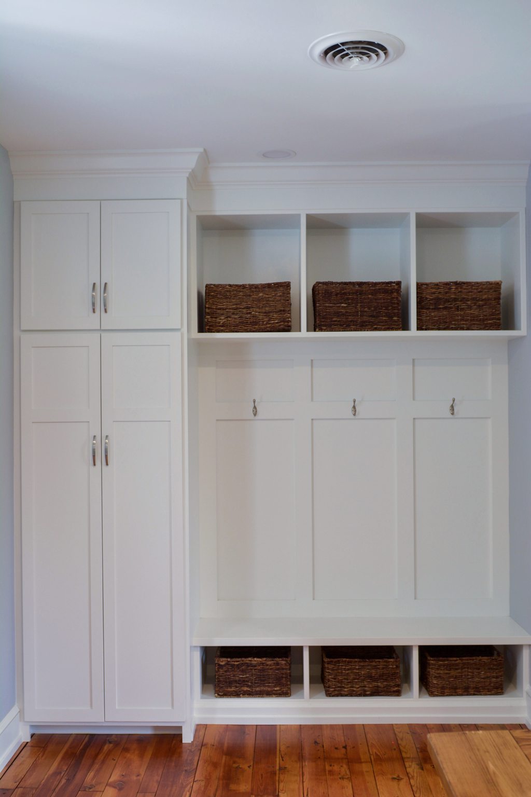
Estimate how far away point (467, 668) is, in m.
3.084
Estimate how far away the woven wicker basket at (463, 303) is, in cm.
311.9
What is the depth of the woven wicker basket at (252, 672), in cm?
309.8
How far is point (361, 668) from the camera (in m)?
3.100
